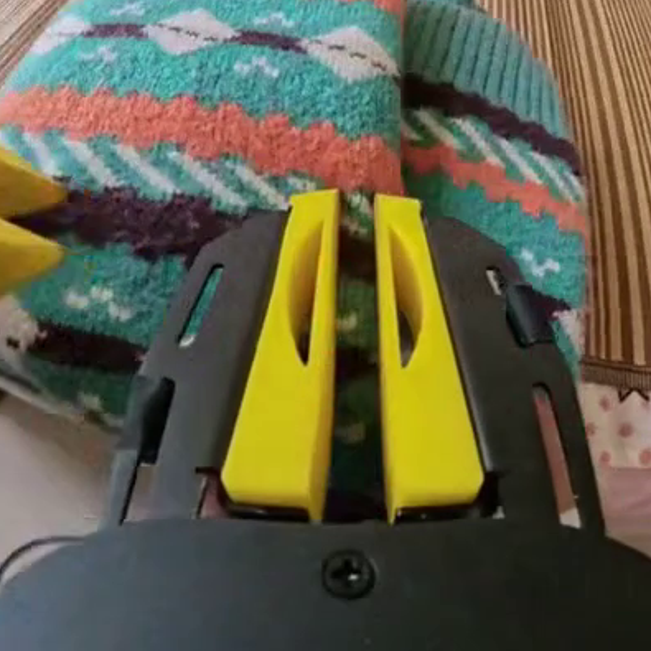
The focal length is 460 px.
Prompt: Measure how far the surface at (x=602, y=327) and the surface at (x=208, y=417) are from each other. Give it in cm. No need to be exact.
Response: 25 cm.

Prompt: Measure how far the surface at (x=203, y=374) and the surface at (x=407, y=534) are from each other. Give it in cm. No need to be exact.
Response: 4 cm.

Prompt: Measure how far the surface at (x=640, y=379) and the surface at (x=495, y=399) are from each other. Give it in cm. No need to be exact.
Response: 23 cm.

